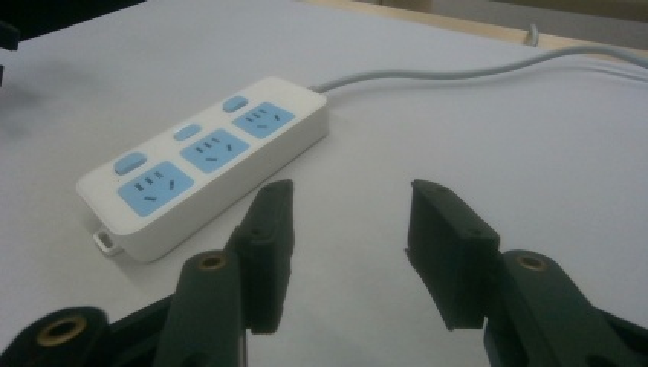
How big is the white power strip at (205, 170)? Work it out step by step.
Real size ≈ 15.8 cm
Edges: (102, 226), (324, 106)
Size in pixels = √((324 − 102)² + (226 − 106)²) = 252 px
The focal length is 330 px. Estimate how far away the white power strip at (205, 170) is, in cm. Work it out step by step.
Depth = focal length × real size ÷ size in pixels = 330 × 15.8 ÷ 252 = 20.7 cm
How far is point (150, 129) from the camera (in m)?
0.283
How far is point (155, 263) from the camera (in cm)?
19.0
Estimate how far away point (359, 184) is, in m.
0.226
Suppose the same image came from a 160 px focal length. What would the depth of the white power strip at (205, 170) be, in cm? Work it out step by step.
Depth = focal length × real size ÷ size in pixels = 160 × 15.8 ÷ 252 = 10.0 cm
